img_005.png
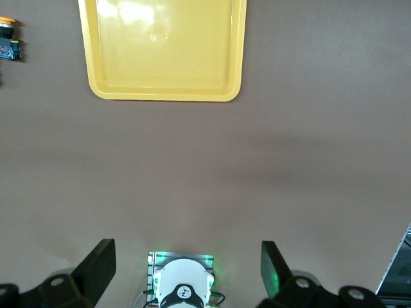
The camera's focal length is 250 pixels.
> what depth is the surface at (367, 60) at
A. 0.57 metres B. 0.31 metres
A. 0.57 metres
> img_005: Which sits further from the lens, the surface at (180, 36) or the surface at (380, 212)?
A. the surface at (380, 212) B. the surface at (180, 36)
A. the surface at (380, 212)
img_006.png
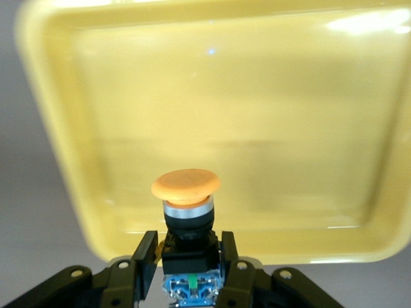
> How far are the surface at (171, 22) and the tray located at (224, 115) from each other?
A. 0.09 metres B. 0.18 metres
A. 0.09 metres
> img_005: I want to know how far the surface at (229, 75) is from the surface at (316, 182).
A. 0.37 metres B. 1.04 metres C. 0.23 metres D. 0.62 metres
A. 0.37 metres
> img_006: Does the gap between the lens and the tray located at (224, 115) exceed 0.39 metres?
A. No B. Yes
A. No
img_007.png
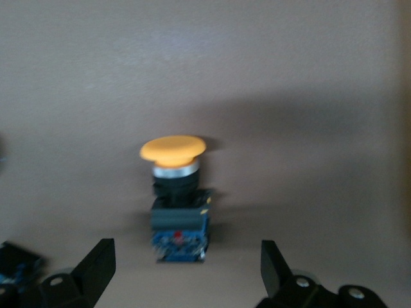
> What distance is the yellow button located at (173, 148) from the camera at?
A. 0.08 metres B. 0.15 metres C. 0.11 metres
B. 0.15 metres
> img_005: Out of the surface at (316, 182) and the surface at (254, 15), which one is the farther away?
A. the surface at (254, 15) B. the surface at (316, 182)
B. the surface at (316, 182)
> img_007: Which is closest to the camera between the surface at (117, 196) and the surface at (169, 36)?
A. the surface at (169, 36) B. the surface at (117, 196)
A. the surface at (169, 36)
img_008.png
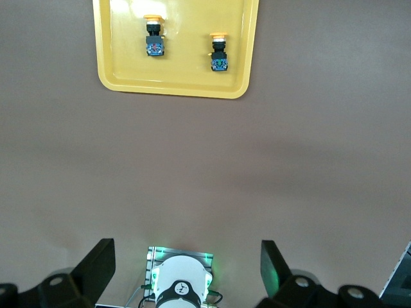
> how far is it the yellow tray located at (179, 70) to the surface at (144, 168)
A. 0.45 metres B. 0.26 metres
B. 0.26 metres
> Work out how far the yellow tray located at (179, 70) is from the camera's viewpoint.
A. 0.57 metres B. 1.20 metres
A. 0.57 metres
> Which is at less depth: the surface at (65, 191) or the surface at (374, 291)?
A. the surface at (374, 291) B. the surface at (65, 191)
B. the surface at (65, 191)
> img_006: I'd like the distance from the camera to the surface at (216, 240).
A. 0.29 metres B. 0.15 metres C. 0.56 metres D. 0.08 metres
B. 0.15 metres
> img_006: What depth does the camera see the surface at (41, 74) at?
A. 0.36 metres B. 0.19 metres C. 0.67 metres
B. 0.19 metres
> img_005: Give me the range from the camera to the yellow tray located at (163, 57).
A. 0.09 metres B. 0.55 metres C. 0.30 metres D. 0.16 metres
B. 0.55 metres
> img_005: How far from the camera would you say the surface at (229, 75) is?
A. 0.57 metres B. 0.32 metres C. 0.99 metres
A. 0.57 metres
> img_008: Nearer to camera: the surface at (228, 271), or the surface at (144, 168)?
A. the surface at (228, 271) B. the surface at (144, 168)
B. the surface at (144, 168)
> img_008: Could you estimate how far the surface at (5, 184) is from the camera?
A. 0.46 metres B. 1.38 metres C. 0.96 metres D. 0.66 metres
D. 0.66 metres
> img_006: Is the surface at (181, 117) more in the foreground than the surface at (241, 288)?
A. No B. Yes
A. No
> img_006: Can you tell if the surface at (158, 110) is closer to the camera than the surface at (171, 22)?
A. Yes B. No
B. No
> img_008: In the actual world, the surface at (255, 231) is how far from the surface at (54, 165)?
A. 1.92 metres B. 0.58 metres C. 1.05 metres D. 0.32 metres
B. 0.58 metres
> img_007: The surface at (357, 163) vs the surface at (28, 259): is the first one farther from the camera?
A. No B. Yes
A. No
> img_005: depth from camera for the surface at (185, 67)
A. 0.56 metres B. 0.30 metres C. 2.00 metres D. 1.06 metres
A. 0.56 metres
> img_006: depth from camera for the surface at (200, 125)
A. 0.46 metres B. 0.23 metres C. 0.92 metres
B. 0.23 metres
